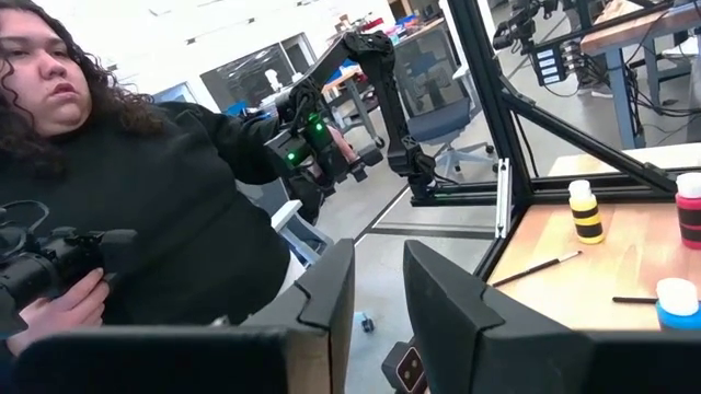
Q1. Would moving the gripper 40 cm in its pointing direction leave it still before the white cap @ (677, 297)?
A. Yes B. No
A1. B

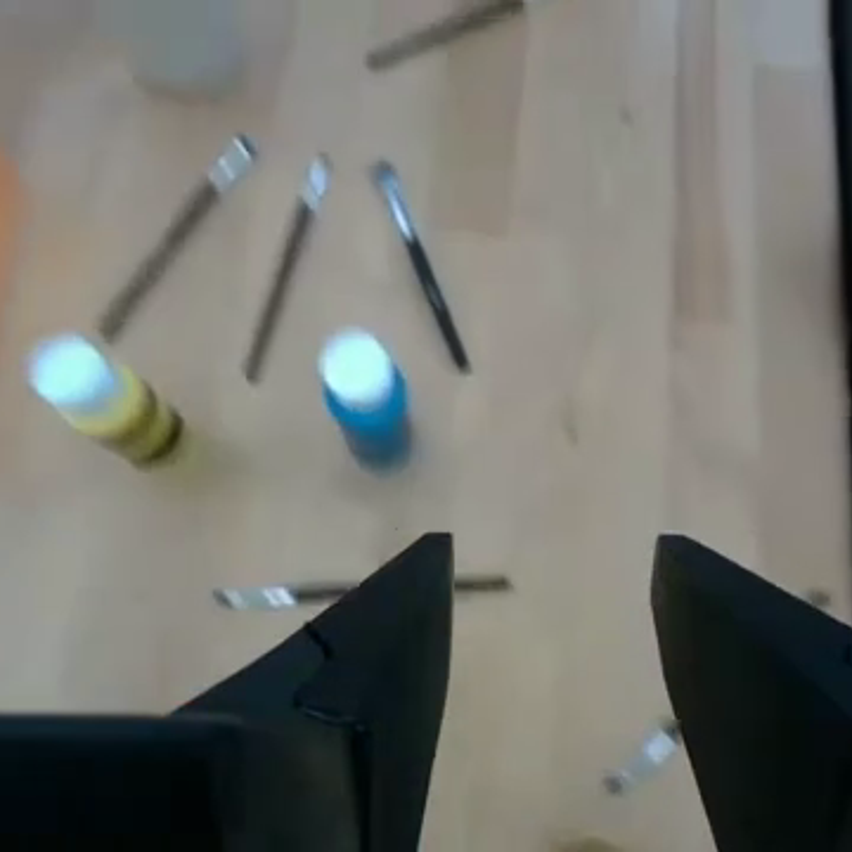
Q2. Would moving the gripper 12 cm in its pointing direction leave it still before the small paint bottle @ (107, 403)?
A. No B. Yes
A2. B

